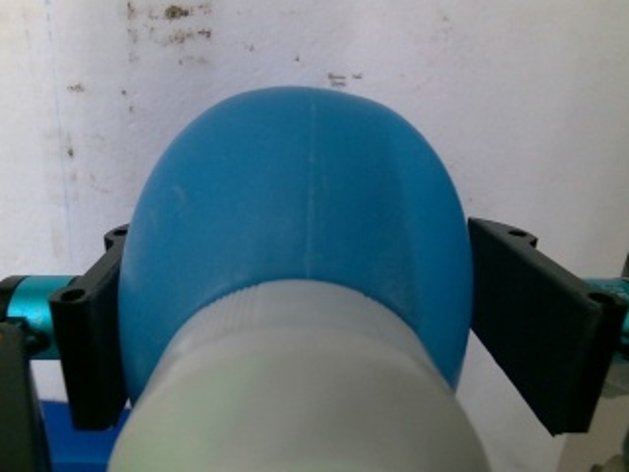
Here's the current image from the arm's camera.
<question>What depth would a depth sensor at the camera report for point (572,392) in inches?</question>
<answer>3</answer>
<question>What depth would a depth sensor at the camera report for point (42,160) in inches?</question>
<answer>8</answer>
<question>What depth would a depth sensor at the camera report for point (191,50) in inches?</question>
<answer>8</answer>
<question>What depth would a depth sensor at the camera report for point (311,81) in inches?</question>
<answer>8</answer>
